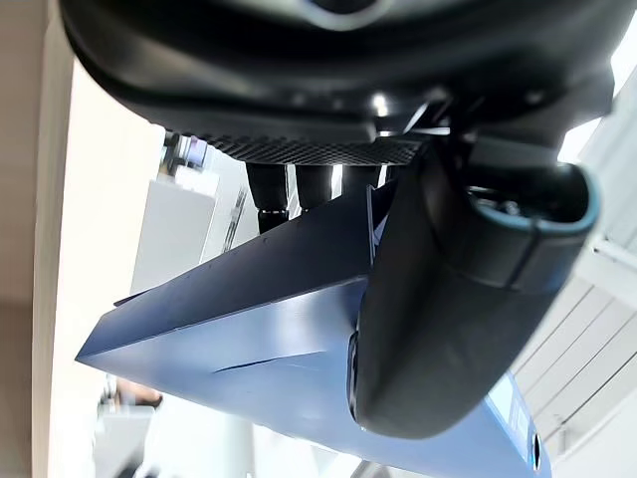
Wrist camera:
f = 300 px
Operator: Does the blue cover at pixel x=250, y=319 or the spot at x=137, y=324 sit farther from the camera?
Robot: the spot at x=137, y=324
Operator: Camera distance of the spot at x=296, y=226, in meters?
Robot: 0.123 meters
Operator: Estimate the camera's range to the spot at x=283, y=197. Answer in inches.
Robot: 5.7 inches
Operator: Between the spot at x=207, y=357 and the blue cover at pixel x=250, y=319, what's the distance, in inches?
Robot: 2.3 inches
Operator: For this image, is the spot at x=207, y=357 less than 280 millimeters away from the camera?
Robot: yes
